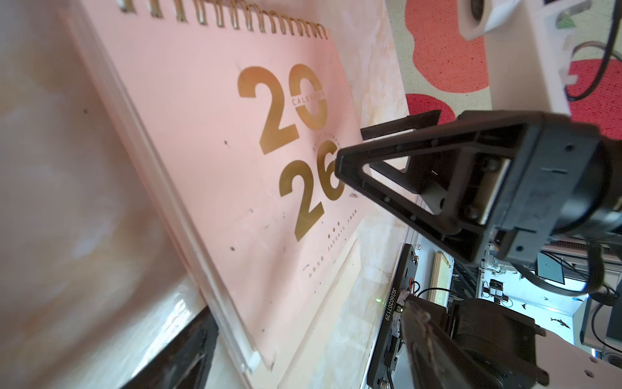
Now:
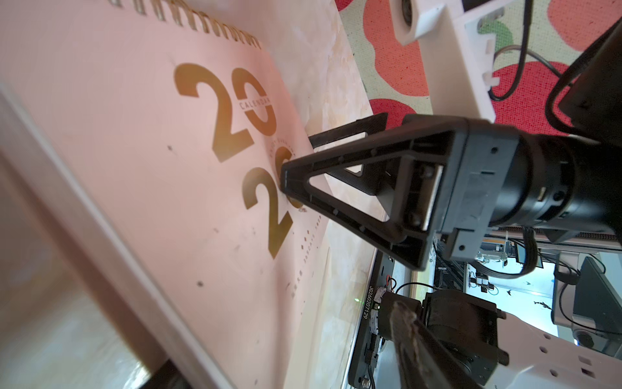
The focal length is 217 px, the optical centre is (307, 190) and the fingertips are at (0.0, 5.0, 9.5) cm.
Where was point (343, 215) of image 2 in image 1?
[395, 203]
